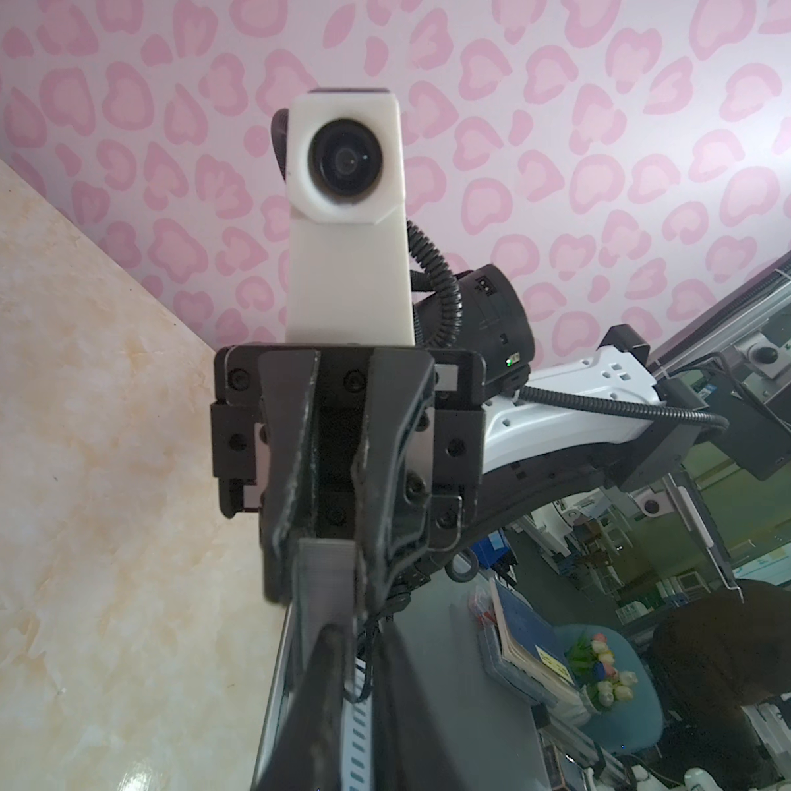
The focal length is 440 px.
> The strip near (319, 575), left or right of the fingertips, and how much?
left 0.7cm
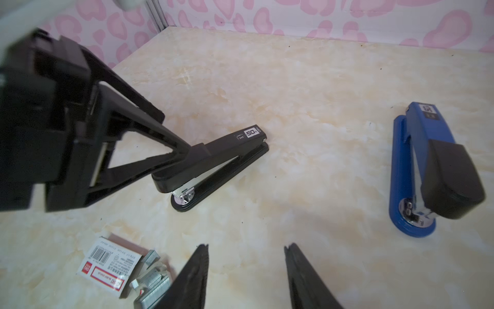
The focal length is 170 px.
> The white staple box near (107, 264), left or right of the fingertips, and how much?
left 15.6cm
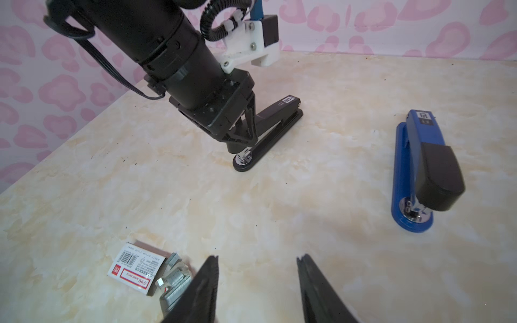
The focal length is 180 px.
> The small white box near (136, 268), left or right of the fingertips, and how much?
left 14.8cm
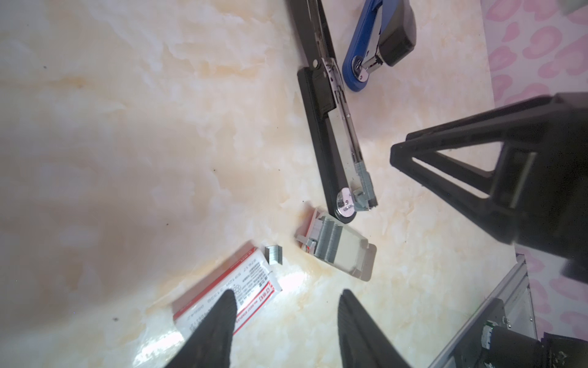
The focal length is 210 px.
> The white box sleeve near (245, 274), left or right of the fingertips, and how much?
left 2.9cm
